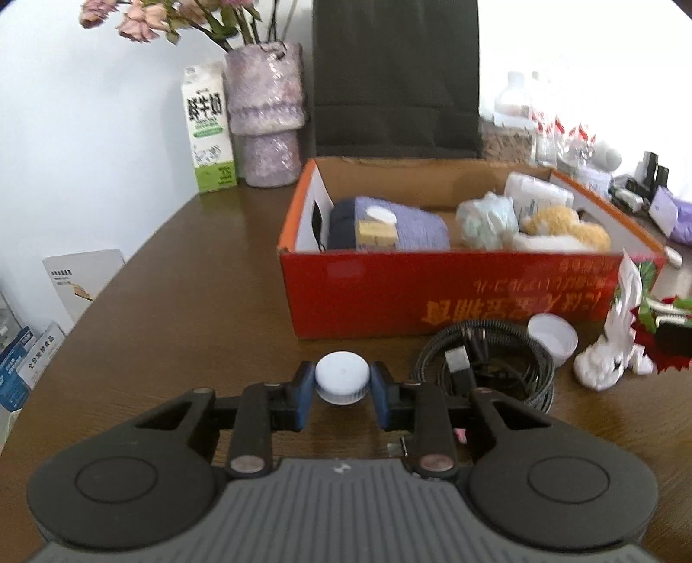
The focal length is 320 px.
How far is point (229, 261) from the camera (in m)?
0.320
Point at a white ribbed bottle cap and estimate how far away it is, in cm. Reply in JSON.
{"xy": [342, 378], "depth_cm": 13.7}
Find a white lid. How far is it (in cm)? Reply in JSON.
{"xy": [554, 338], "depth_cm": 19.1}
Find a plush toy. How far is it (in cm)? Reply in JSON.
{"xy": [561, 229], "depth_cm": 24.9}
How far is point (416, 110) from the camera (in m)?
0.427
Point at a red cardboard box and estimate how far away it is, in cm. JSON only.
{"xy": [433, 295], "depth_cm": 19.5}
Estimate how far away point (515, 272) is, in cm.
18.4
